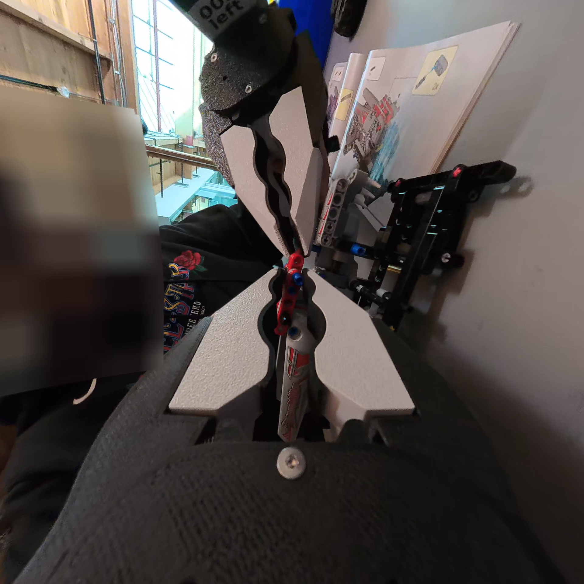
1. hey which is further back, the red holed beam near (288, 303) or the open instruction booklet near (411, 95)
That's the open instruction booklet.
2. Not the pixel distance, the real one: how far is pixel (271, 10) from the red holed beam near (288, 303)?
It comes to 18.5 centimetres.
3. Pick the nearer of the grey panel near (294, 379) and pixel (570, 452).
I'd say pixel (570, 452).
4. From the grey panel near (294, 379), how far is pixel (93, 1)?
Close to 620.2 centimetres.
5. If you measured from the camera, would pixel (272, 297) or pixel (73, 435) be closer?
Going with pixel (272, 297).
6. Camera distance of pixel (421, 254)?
13.5 centimetres or so.
